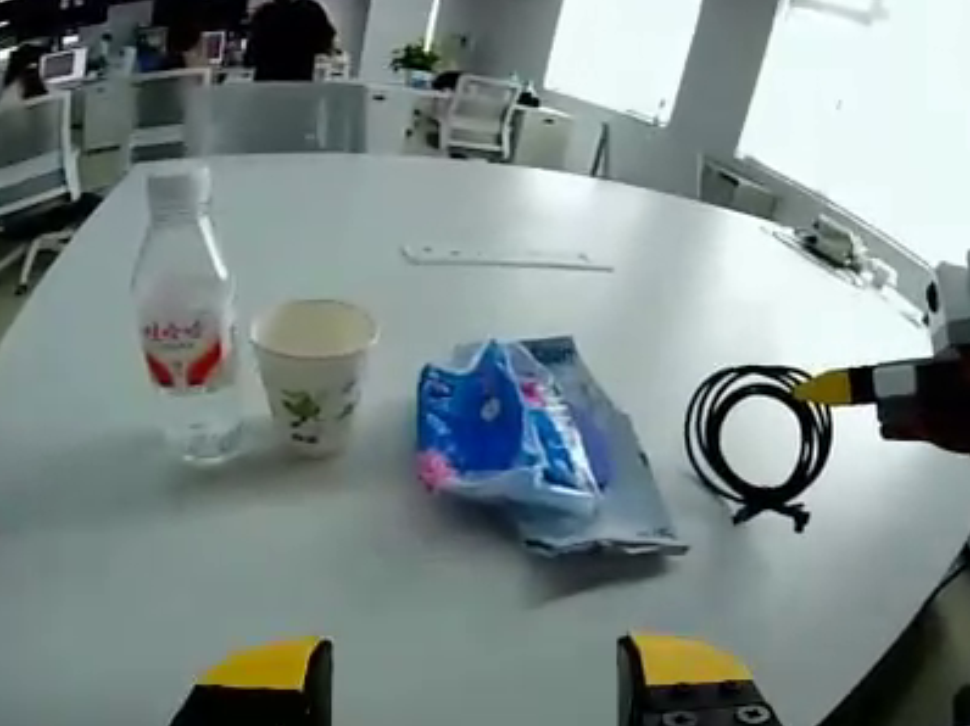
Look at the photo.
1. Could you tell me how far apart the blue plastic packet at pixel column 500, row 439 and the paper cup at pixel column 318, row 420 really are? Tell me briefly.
Roughly 109 mm in a straight line.
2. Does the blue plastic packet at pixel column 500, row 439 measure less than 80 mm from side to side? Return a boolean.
false
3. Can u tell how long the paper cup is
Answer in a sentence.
It's 94 mm long.
